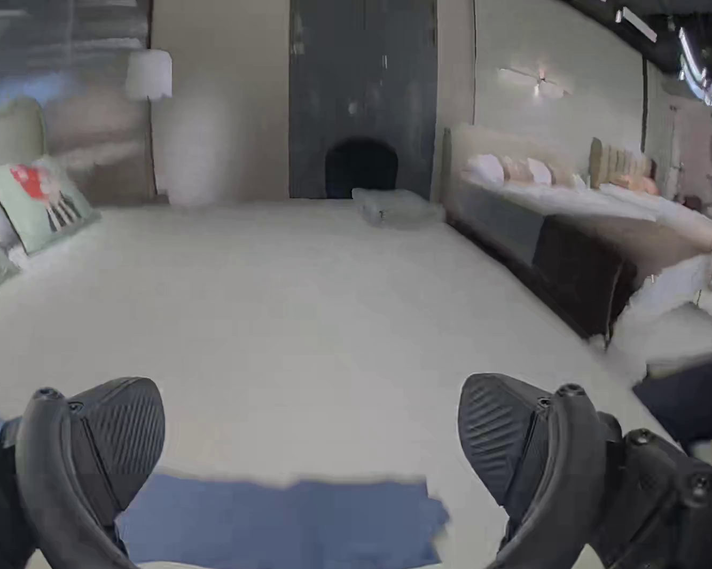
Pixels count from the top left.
The 3D distance between the point at x=404, y=496 and the point at x=510, y=106 comes to 140 in.
The 3D distance between the point at x=448, y=435 and the point at x=557, y=356 comes to 11 in.
The 3D distance between the point at x=546, y=133 and the point at x=62, y=192 comes to 167 in.
